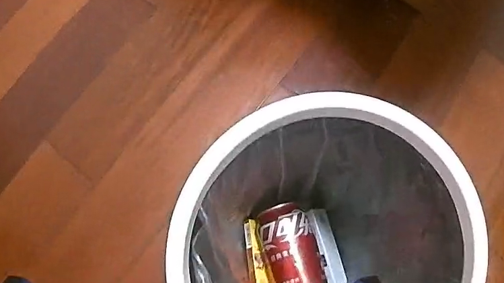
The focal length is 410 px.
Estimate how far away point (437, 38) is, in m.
0.557
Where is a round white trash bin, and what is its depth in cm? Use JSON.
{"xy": [315, 106], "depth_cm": 28.3}
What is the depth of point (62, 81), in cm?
61.9
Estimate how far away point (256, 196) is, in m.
0.423
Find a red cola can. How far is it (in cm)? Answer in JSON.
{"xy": [289, 243], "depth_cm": 44.0}
